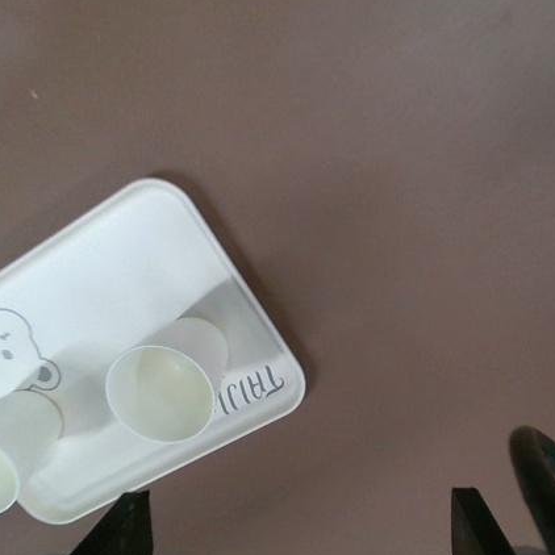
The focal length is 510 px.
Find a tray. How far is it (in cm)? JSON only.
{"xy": [140, 263], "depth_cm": 40.1}
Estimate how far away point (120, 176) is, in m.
0.38
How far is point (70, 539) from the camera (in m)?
0.50
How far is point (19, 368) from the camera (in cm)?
43.8
